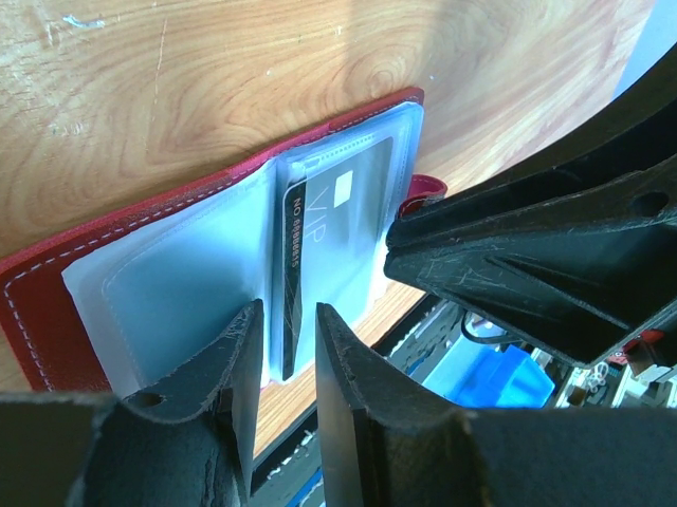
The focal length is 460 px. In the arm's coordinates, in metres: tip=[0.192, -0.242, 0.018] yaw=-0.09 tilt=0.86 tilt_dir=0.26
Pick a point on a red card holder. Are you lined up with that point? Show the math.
Red card holder: pixel (33, 306)
Where the gripper would land, going straight down: (278, 305)
Offset right in the image ≈ -0.067 m
Offset up in the image ≈ 0.039 m
Image right, in the arm's axes = (cos(yaw), sin(yaw)) = (cos(-0.09), sin(-0.09)) = (0.996, -0.090)
Image up, in the arm's axes = (-sin(yaw), cos(yaw)) = (0.090, 0.996)
Move = offset right × image right + offset up × image up = -0.067 × (0.996, -0.090) + 0.039 × (0.090, 0.996) = (-0.063, 0.045) m
Target = tip + move = (0.192, -0.242) + (-0.063, 0.045) = (0.129, -0.197) m
Distance to move = √((-0.063)² + 0.045²) = 0.077 m
Lined up (within 0.02 m)? 0.077 ≥ 0.02, so no
